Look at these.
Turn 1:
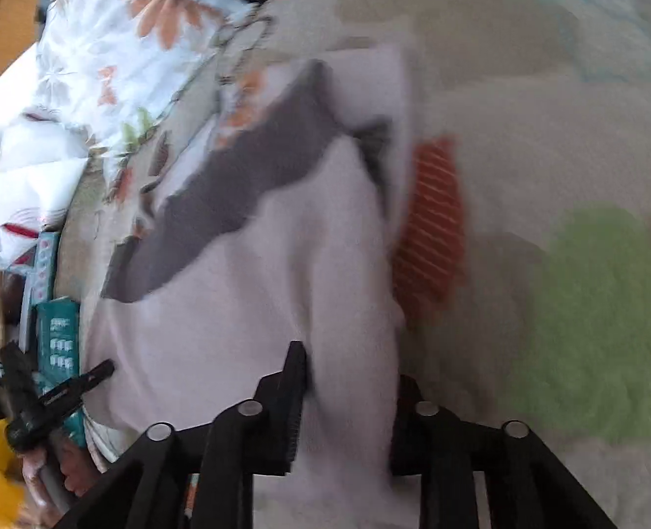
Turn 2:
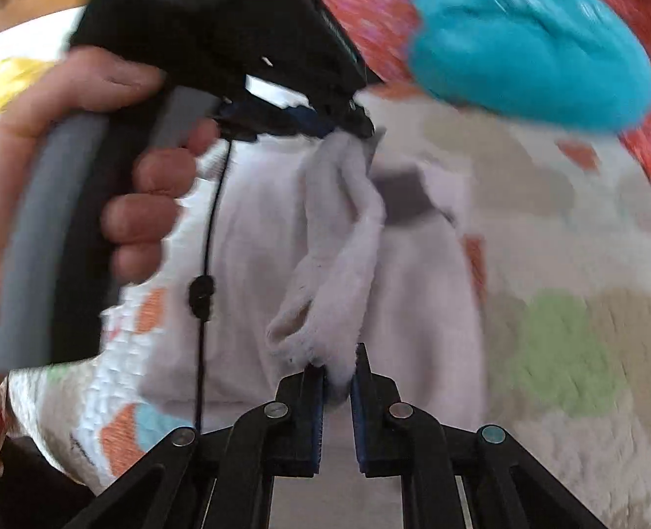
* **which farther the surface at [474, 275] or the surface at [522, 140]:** surface at [522, 140]
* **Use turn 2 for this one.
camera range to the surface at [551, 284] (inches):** 6.9
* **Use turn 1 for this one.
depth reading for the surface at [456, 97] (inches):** 5.0
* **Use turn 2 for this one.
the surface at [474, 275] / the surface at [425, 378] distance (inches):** 3.7
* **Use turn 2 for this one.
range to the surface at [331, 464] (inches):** 5.7
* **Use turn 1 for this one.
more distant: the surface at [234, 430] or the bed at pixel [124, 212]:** bed at pixel [124, 212]
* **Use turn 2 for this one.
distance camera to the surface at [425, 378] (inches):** 5.7
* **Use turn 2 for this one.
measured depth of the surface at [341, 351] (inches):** 4.2
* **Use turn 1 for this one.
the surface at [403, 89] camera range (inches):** 5.5
